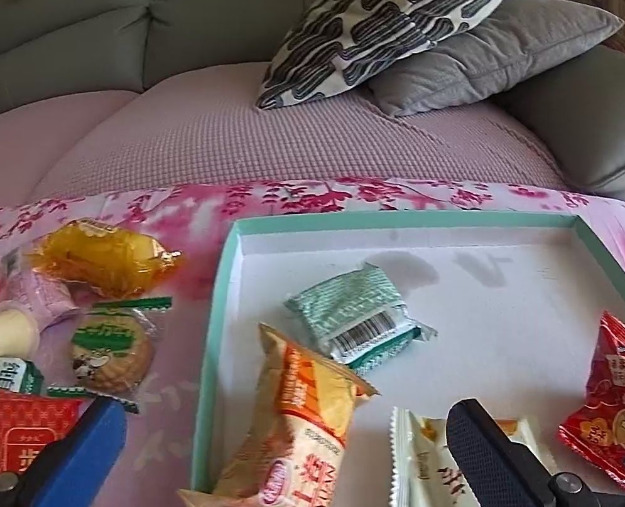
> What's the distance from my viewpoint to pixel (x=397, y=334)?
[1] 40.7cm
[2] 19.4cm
2
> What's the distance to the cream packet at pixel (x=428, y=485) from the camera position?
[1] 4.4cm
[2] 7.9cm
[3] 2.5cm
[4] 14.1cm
4
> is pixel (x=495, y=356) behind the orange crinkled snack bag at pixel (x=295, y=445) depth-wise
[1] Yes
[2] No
1
